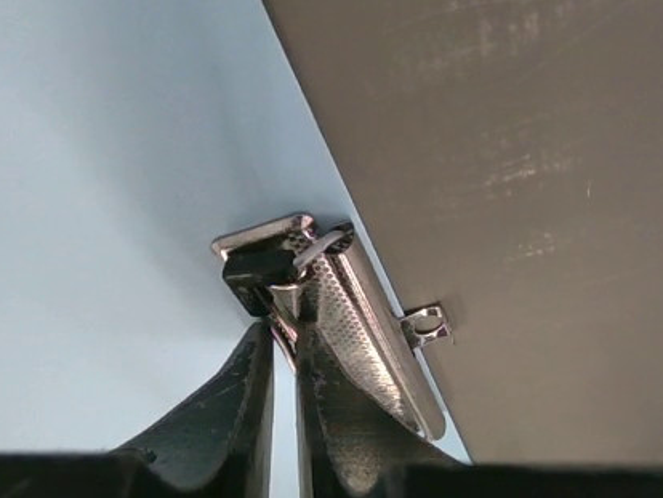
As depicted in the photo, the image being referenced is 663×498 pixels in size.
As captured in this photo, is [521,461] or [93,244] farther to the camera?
[521,461]

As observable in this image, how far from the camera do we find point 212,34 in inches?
3.80

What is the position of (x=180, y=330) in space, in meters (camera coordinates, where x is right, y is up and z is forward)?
(-0.037, -0.020, 0.150)

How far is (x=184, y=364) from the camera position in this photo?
160mm

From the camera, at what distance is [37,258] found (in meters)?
0.128

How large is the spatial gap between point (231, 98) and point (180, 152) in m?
0.015

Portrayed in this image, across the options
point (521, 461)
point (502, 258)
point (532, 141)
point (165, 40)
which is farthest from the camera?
point (521, 461)

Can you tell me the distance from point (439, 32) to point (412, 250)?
50mm

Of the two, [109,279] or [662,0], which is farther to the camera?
[109,279]

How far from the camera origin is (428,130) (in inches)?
4.50

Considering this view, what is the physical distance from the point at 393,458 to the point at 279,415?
31 mm

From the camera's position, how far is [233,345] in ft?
0.512

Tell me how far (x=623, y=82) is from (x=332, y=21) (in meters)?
0.053

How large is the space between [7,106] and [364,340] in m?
0.090

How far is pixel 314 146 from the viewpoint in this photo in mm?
114

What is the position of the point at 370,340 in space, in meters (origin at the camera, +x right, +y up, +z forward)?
(0.009, -0.022, 0.149)

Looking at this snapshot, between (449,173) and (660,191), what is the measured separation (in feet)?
0.150

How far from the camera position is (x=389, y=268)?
141 millimetres

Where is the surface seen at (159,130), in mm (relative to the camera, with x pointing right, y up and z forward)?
(-30, 21, 108)

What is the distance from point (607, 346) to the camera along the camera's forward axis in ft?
0.565

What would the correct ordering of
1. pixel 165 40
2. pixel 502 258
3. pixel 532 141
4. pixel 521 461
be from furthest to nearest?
pixel 521 461, pixel 502 258, pixel 532 141, pixel 165 40

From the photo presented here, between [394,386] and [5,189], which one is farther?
[394,386]

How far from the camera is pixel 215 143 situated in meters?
0.112
